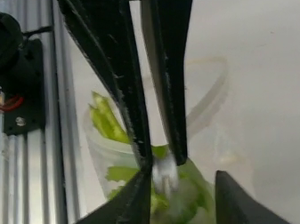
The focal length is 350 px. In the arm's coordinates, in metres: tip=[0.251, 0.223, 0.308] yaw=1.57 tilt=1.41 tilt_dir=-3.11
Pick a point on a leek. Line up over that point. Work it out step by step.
Leek: pixel (108, 127)
Spot straight below the gripper: (182, 177)
Gap right in the image: about -0.036 m
Gap up in the image: about 0.028 m
Image right, in the arm's axes = (cos(yaw), sin(yaw)) = (cos(1.57), sin(1.57)) = (0.001, 1.000)
Image up, in the arm's axes = (-sin(yaw), cos(yaw)) = (-1.000, 0.001)
Move = gap right * image right + gap up * image up = -0.036 * (0.001, 1.000) + 0.028 * (-1.000, 0.001) = (-0.028, -0.036) m
New position = tip + move = (0.251, 0.223) + (-0.028, -0.036) = (0.223, 0.187) m
Length of the move = sqrt((-0.028)^2 + (-0.036)^2) = 0.046 m
Lined up before the move (within 0.02 m)? 0.046 >= 0.02, so no
